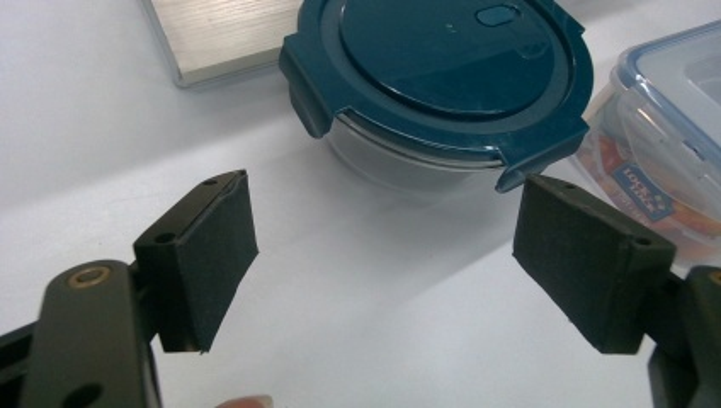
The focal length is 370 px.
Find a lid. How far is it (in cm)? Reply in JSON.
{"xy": [459, 75], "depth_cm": 16.8}
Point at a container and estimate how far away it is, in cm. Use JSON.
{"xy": [650, 152], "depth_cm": 19.0}
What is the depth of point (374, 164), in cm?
19.0
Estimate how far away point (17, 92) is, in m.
0.213
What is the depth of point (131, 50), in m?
0.240
